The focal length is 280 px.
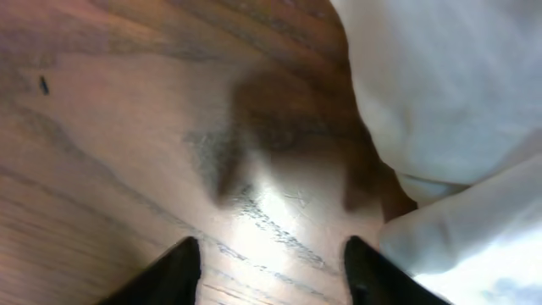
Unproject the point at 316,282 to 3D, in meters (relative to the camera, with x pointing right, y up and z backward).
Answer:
(0.019, -0.058, -0.122)

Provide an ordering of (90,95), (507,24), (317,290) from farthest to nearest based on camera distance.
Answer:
(317,290) > (90,95) > (507,24)

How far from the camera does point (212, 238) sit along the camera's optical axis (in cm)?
11.9

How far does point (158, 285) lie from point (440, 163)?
0.297 feet

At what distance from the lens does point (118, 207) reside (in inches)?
4.66

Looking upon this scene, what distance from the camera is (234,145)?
105mm

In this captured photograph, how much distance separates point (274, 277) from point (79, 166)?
3.79 inches

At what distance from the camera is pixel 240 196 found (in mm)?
112

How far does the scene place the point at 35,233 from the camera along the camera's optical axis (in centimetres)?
12.7

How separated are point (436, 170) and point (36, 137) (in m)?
0.15

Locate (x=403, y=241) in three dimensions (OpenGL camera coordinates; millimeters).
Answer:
(46, -31, -96)

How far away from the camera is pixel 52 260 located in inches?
5.18

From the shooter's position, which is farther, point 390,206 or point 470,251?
point 390,206

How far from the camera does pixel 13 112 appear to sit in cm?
10.8

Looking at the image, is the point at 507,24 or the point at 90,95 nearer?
the point at 507,24

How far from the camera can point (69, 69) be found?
0.10m

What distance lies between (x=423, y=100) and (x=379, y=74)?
0.056 ft
